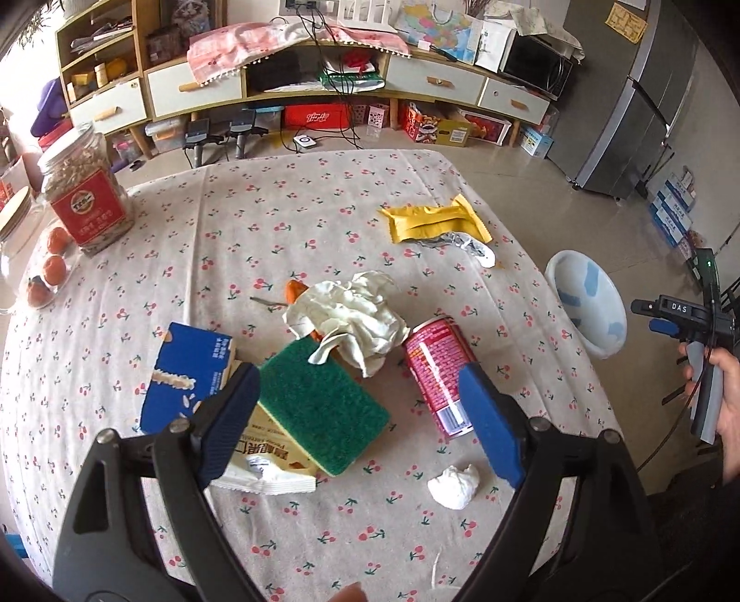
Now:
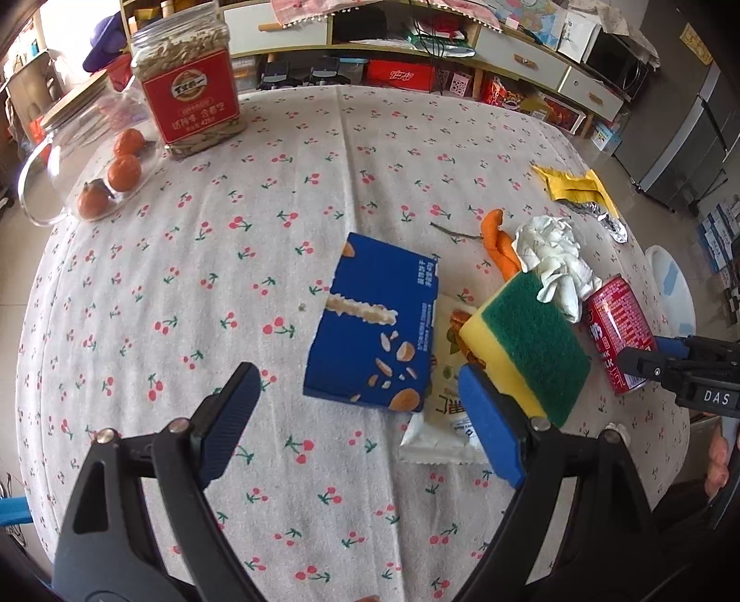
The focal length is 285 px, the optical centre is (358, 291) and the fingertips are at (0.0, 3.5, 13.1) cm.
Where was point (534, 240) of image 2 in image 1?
[312, 308]
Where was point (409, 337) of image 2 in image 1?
[202, 398]
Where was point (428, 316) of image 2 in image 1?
[217, 382]
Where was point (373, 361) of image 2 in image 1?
[177, 415]
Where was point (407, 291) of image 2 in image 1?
[204, 363]
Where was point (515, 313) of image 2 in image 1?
[278, 378]
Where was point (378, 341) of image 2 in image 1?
[181, 401]
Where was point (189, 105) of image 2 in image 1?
[86, 216]
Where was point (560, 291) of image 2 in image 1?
[346, 349]
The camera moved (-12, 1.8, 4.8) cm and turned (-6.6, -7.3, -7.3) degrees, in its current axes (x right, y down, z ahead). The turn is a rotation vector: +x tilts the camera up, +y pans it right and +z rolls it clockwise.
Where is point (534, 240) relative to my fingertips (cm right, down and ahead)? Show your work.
In image 1: (312, 308)
Lens distortion: too large to triangulate
Estimated depth ≈ 15.4 cm
Right of the camera ≈ 11.2 cm
Down from the camera ≈ -3.2 cm
Offset = (right, down, depth) - fingertips = (11.2, -3.2, 15.4) - (0.0, 3.5, 13.1) = (11.2, -6.7, 2.3) cm
Between the fingers? no
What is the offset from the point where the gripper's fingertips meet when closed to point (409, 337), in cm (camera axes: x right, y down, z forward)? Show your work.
In image 1: (202, 398)
Lens distortion: too large to triangulate
Estimated depth ≈ 14.0 cm
Right of the camera = (x - centre x) × depth / focal length = (409 - 358) × 14.0 / 285 = 2.5 cm
Down from the camera = (y - centre y) × depth / focal length = (337 - 291) × 14.0 / 285 = 2.3 cm
Offset = (right, down, depth) - fingertips = (2.5, 2.3, 14.0) - (0.0, 3.5, 13.1) = (2.5, -1.2, 0.9) cm
Between the fingers? maybe
